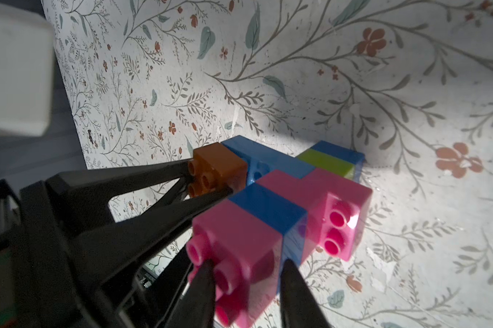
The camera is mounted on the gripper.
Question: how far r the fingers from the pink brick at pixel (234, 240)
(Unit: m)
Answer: 0.017 meters

